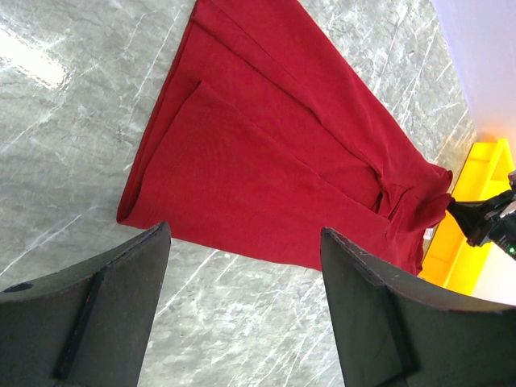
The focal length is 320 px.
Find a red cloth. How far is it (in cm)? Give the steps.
Position in the image: (269, 147)
Opposite edges: (269, 260), (327, 39)
Size in pixels = √((327 − 269)² + (260 − 39)²) = 228 px
Actual size ≈ 26.7 cm
Distance = focal length × actual size ÷ size in pixels = 320 × 26.7 ÷ 228 = 37.5 cm
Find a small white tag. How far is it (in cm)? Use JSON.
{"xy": [429, 237], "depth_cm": 69.9}
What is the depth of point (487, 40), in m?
0.515
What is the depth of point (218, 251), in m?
0.345
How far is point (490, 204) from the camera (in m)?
0.496
